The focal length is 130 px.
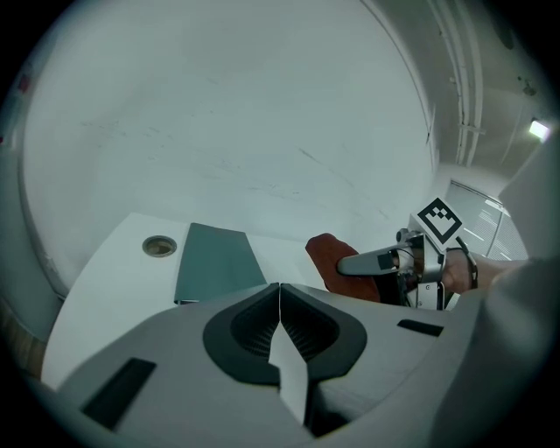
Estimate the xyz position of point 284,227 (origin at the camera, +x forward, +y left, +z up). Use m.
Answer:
(0.504, -0.015, -0.012)

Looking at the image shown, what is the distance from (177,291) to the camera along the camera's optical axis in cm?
15.4

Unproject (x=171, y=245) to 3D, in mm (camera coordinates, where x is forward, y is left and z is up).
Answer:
(233, 234, -46)

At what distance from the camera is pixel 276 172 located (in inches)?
15.80

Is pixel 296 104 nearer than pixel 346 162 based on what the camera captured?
Yes

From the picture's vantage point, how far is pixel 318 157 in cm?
43.8

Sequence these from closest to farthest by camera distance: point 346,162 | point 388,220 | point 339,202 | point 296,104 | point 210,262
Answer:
point 210,262 < point 296,104 < point 346,162 < point 339,202 < point 388,220

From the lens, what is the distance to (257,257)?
349 mm

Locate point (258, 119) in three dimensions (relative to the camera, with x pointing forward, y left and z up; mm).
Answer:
(307, 62, 290)

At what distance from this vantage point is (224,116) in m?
0.270

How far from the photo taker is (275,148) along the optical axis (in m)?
0.364

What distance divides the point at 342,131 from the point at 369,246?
92.2 centimetres

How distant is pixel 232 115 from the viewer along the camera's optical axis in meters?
0.277

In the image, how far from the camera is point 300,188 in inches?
18.20

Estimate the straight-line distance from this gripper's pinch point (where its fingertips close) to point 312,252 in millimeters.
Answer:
122

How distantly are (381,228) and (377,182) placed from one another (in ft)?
1.635

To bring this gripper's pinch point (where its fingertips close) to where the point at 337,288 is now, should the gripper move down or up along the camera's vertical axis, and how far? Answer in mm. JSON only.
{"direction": "down", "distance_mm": 41}

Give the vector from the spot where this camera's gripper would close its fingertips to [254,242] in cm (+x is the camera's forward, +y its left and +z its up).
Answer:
(30.1, 9.3, -0.6)

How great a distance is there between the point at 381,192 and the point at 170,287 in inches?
41.35

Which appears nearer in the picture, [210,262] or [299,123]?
[210,262]

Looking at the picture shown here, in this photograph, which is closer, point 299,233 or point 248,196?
point 248,196

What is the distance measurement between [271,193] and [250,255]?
213mm

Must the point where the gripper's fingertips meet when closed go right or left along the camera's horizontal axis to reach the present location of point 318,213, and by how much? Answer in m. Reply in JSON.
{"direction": "right", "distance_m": 0.155}

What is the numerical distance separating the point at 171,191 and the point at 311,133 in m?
0.460

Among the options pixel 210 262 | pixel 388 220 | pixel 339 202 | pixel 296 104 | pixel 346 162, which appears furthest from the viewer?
pixel 388 220

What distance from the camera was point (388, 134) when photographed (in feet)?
1.764

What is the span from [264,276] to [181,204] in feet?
0.981
